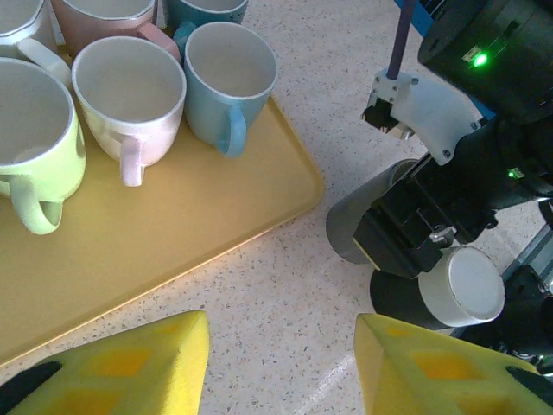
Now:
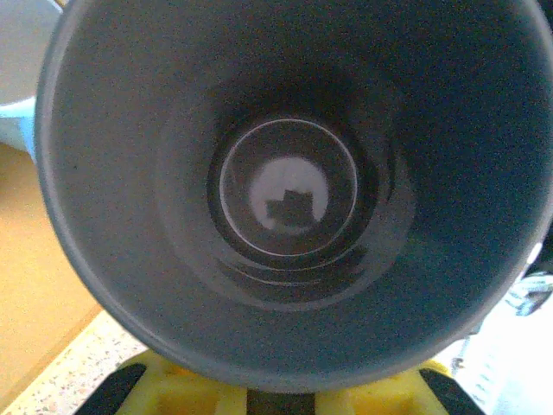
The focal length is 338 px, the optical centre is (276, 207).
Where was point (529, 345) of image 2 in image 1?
out of view
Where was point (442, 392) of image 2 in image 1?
on the gripper
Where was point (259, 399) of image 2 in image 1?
on the gripper
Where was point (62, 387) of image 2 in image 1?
[160, 306]
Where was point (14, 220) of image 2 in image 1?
[168, 176]
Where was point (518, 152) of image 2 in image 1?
out of view
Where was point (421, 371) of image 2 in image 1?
on the gripper
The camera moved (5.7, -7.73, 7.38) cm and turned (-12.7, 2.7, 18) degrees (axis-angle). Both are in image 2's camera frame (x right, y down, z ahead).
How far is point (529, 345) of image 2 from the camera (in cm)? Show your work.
Match in image 1: out of view, so can't triangulate
Estimated depth ≈ 36.6 cm
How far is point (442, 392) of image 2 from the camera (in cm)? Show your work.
Match in image 1: it moves with the camera, so can't triangulate
Estimated depth ≈ 5.5 cm
